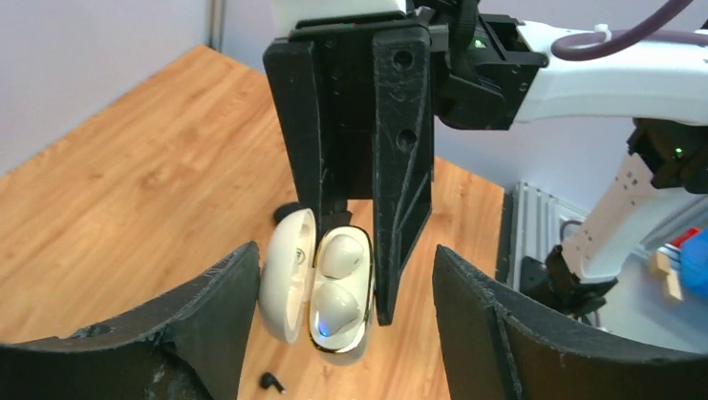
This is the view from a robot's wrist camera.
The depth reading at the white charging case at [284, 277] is 143 millimetres.
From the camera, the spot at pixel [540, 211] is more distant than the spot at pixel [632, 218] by 396 millimetres.
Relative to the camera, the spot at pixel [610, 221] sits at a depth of 478 millimetres.
